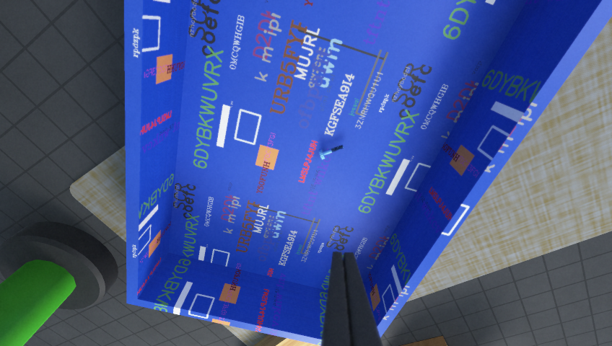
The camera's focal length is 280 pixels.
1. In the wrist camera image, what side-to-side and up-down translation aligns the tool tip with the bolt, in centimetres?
left: 0.3 and up: 0.3
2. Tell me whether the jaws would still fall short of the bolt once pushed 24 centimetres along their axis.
No
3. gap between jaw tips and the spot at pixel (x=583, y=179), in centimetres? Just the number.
21.3
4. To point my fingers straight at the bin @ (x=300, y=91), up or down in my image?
up
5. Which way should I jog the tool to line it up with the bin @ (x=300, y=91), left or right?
left
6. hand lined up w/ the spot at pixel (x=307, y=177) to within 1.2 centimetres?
No
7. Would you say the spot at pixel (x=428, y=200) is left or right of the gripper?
right
